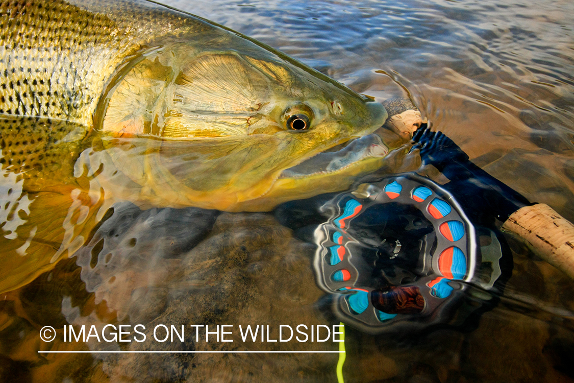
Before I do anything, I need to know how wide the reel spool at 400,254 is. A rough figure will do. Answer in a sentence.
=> To grasp the reel spool at 400,254, the gripper must open about 4 inches.
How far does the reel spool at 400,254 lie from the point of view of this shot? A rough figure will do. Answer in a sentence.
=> The z-distance from the camera to the reel spool at 400,254 is 9 inches.
